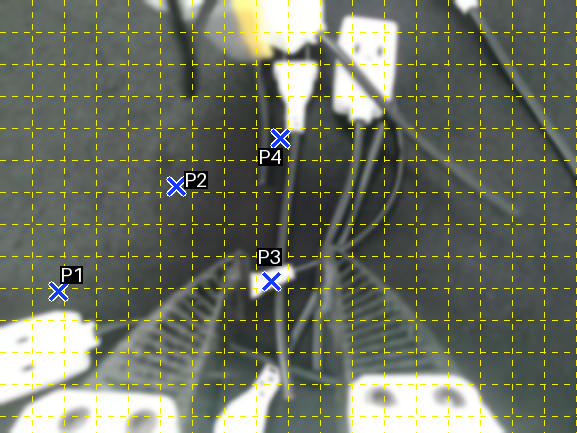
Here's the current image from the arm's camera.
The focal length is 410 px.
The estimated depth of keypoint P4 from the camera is 21.7 cm.
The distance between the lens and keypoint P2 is 20.9 cm.
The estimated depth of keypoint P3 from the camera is 18.7 cm.
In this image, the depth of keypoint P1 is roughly 19.5 cm.
